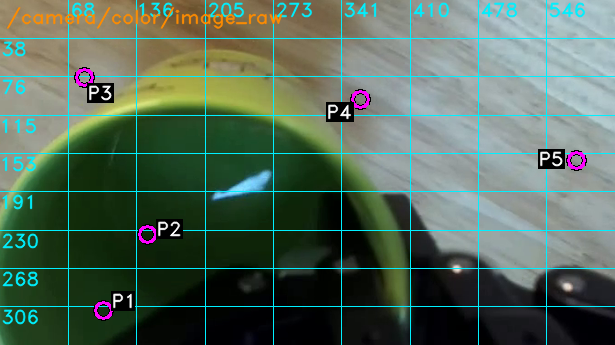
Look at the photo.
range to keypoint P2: 0.212 meters.
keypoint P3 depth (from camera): 0.270 meters.
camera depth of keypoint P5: 0.298 meters.
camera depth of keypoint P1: 0.179 meters.
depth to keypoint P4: 0.282 meters.
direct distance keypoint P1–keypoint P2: 0.038 meters.
